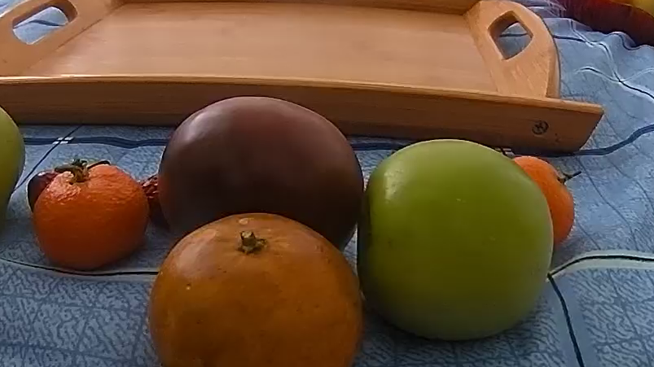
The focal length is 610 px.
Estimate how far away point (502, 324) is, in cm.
16.2
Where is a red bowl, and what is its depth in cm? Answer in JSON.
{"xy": [638, 25], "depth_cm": 51.4}
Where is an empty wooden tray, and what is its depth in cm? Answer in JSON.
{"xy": [281, 43], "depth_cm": 39.0}
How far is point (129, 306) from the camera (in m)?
0.172
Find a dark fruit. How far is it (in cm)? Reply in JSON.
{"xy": [261, 177], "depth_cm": 16.8}
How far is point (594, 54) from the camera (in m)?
0.421
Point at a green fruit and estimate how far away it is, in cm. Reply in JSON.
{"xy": [452, 251], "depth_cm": 15.4}
